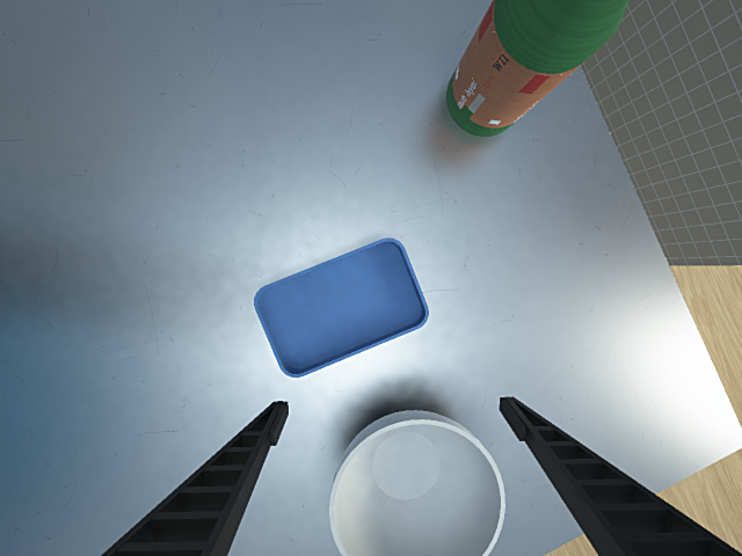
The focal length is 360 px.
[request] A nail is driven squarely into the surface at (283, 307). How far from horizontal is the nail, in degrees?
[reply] 90
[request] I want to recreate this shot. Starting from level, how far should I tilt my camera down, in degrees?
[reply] 86
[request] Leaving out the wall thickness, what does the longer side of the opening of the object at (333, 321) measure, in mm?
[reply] 91
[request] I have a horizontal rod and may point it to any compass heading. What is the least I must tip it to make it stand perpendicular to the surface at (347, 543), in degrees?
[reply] 7
